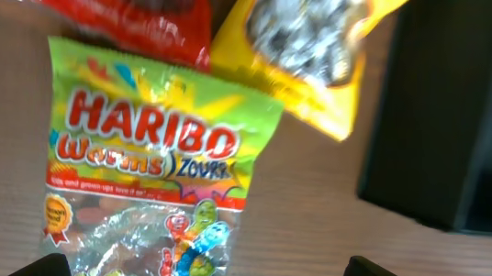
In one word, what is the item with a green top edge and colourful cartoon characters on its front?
Packet

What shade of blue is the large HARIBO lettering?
It's red, not blue.

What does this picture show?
A Haribo Worms sweet packet lies on a brown surface with a red wrapper, a yellow wrapper and a black object nearby, and dark gripper tips show at the bottom edge.

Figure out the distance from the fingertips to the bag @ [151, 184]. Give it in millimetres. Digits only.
104

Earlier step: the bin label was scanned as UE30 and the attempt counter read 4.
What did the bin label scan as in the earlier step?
UE30

